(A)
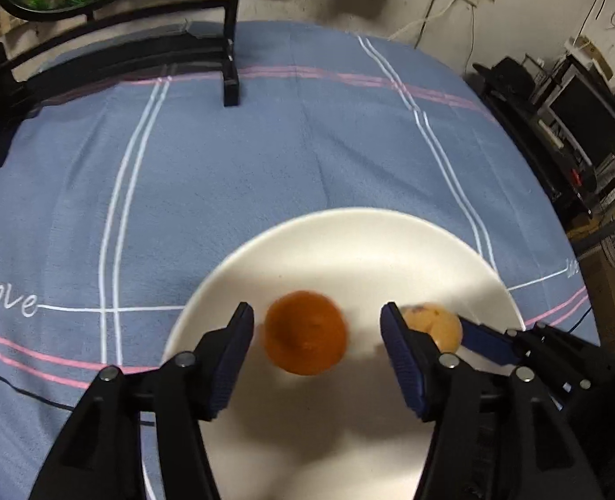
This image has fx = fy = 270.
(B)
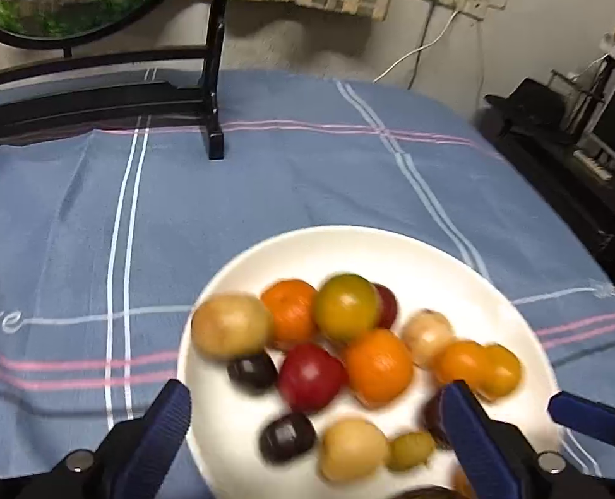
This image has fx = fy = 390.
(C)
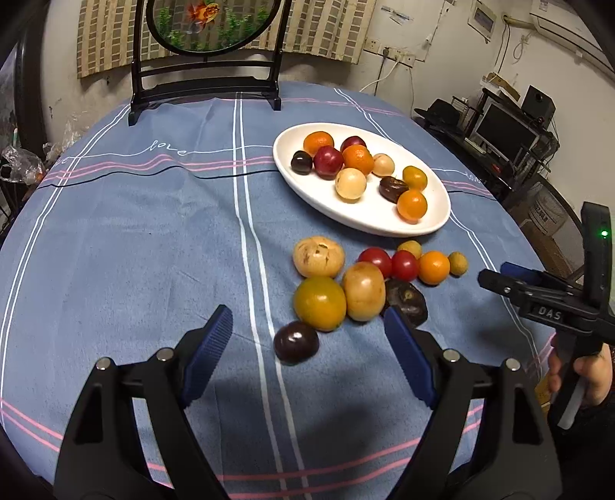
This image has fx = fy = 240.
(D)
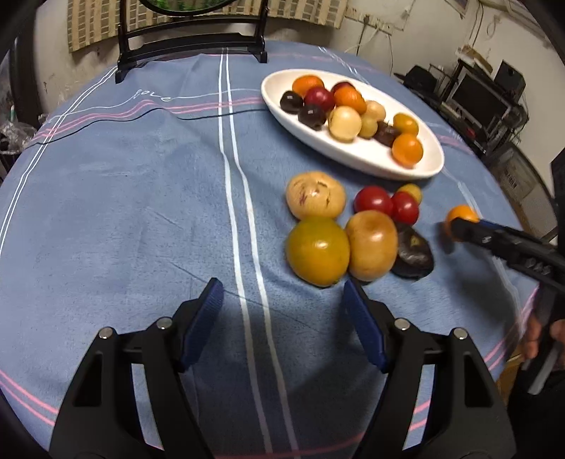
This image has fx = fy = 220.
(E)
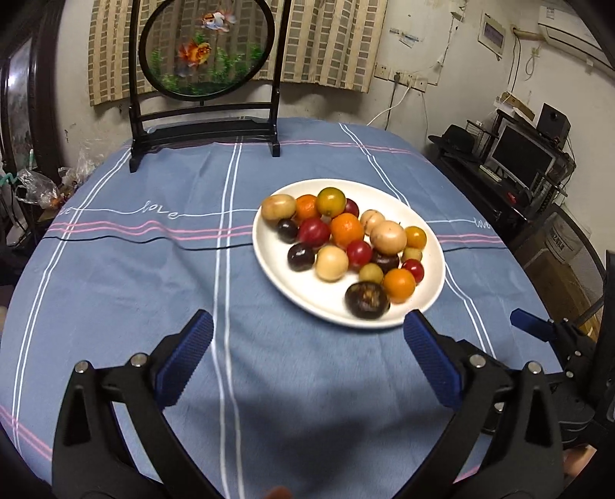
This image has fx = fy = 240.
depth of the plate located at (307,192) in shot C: 22.6 centimetres.
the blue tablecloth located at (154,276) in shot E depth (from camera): 23.1 centimetres.
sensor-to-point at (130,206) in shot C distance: 21.0 centimetres.
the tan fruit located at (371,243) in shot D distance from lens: 11.7 centimetres.
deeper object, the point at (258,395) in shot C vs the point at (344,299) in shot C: The point at (344,299) in shot C.
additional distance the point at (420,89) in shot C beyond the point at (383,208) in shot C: 83.5 centimetres.
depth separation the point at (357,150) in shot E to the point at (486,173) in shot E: 37.1 centimetres.
